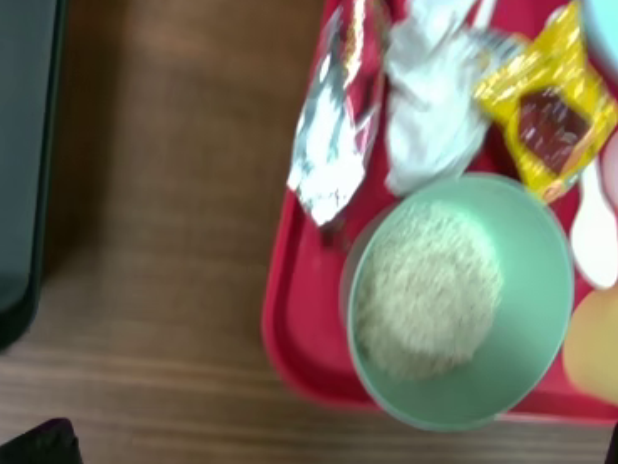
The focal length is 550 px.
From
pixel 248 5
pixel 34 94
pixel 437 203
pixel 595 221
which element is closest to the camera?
pixel 34 94

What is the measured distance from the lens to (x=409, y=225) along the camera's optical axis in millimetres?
272

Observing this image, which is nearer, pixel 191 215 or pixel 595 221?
pixel 191 215

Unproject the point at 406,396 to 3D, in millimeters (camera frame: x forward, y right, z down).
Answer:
(259, 48, 80)

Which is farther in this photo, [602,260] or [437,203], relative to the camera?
[602,260]

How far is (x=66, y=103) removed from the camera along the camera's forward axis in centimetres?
23.6

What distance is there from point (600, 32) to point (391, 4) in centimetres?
13.2

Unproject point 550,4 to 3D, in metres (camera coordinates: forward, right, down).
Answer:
(0.290, 0.131, -0.124)

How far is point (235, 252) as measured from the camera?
26.2 centimetres

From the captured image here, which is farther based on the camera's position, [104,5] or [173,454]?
[173,454]

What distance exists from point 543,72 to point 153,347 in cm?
21.1

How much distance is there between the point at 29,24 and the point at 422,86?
0.16m

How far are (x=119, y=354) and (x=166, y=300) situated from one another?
32mm

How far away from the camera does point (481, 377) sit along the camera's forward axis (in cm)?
27.2

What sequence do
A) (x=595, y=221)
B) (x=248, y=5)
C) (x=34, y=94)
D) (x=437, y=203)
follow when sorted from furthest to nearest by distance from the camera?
1. (x=595, y=221)
2. (x=437, y=203)
3. (x=248, y=5)
4. (x=34, y=94)

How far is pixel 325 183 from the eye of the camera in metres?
0.23

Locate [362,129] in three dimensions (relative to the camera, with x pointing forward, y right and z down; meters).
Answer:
(0.224, 0.022, -0.042)

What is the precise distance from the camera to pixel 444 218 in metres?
0.28

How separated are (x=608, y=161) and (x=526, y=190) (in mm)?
97

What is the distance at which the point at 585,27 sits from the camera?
0.29 meters

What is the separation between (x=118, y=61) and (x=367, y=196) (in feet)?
0.42

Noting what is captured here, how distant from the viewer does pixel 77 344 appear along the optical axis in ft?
0.81

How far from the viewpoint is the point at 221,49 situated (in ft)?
0.82
